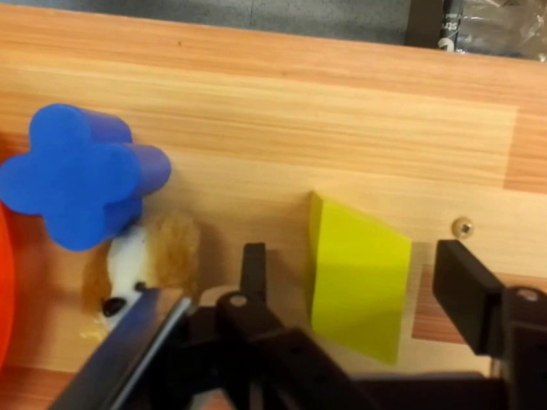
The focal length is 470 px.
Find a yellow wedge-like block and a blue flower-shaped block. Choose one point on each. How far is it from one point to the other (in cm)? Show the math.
Yellow wedge-like block: pixel (361, 250), depth ≈ 14.4 cm
Blue flower-shaped block: pixel (79, 182), depth ≈ 14.1 cm
Difference in the image plane ≈ 8.6 cm
Depth difference = 14.4 − 14.1 = 0.3 cm
Distance = √(difference in the image plane² + depth difference²) = √(8.6² + 0.3²) = 8.6 cm
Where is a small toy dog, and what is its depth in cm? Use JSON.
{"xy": [145, 260], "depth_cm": 15.6}
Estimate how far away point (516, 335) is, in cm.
10.1
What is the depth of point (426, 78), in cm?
17.8
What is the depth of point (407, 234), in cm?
18.5
